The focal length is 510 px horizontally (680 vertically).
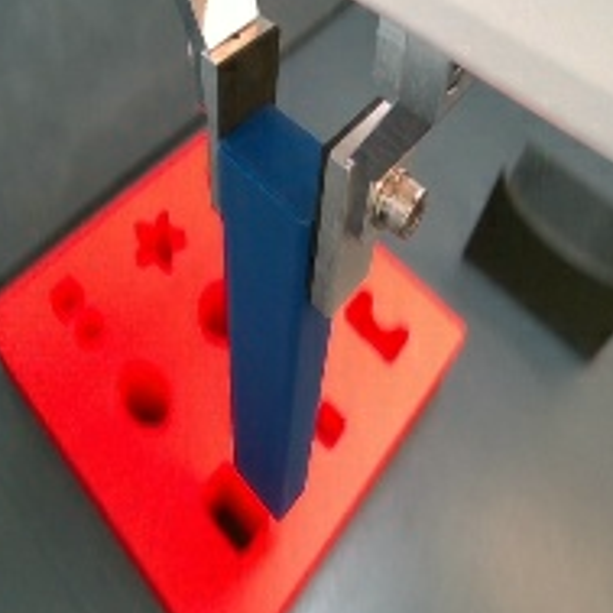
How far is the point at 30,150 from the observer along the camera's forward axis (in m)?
0.381

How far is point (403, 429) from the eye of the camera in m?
0.319

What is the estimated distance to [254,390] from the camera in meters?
0.186

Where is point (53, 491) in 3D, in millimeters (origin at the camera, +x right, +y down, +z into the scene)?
(-163, 90, 309)

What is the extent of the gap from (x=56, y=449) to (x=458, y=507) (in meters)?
0.270

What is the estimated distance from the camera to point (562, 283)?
0.407 meters

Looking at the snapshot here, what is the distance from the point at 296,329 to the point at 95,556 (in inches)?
8.71

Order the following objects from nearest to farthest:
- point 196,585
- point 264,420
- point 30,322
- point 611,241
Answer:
point 264,420 < point 196,585 < point 30,322 < point 611,241

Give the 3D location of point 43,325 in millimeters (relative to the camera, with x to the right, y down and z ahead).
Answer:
(-166, 9, 305)

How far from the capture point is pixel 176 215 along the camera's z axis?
0.362 m

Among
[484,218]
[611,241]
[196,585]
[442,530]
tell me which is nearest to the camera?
[196,585]

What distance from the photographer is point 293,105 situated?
20.37 inches

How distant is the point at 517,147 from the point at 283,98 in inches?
9.36

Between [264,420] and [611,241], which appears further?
[611,241]

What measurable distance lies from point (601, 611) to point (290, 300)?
12.07 inches

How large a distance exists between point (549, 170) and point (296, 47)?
27.1 centimetres

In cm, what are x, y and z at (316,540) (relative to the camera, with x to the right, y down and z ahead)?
(0.5, 9.6, 27.5)

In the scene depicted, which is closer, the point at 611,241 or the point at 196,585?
the point at 196,585

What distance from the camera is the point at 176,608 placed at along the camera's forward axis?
247 mm

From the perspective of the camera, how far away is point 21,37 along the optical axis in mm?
369

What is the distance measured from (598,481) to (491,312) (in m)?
0.119

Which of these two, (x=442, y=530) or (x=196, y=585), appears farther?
(x=442, y=530)

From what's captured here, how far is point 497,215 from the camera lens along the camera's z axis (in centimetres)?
41.8
